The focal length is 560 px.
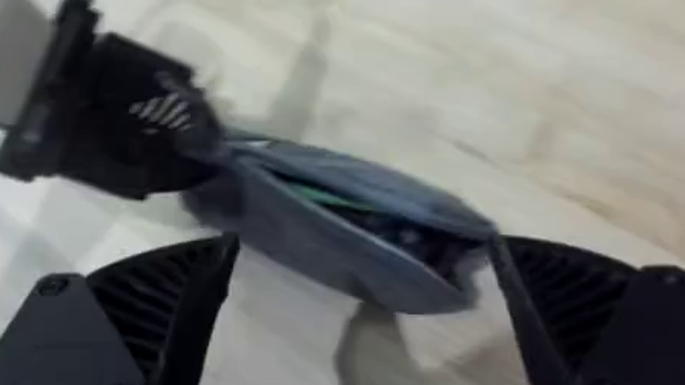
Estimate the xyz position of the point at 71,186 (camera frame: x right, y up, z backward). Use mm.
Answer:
(-224, 5, -472)

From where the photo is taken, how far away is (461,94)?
0.41m

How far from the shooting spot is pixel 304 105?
44.0 centimetres

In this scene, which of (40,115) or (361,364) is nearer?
(40,115)

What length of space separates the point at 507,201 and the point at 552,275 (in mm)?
245

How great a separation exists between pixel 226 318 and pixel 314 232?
117 millimetres

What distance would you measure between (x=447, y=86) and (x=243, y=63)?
0.17 m

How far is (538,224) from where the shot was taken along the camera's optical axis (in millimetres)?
378

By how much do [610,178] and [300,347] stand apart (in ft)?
0.80

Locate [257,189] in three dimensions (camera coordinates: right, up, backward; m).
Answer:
(-0.052, 0.002, -0.348)

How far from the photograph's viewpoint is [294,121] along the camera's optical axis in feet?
1.44

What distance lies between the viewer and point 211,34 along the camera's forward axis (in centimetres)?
47.6

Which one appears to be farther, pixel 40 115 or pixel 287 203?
pixel 287 203

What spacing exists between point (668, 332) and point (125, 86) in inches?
11.69

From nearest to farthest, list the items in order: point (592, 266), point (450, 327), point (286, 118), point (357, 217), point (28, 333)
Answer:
1. point (28, 333)
2. point (592, 266)
3. point (357, 217)
4. point (450, 327)
5. point (286, 118)

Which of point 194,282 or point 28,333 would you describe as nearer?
point 28,333

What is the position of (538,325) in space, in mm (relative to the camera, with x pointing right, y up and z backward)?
(47, -32, -135)

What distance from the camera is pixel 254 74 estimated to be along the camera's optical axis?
0.46 m

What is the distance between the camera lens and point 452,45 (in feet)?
1.39

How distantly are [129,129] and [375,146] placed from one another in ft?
0.57

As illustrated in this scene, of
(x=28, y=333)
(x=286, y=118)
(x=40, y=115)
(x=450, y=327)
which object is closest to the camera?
(x=28, y=333)

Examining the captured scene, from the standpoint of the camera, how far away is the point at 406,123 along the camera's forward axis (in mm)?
417

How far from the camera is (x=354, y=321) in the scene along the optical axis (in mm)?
392
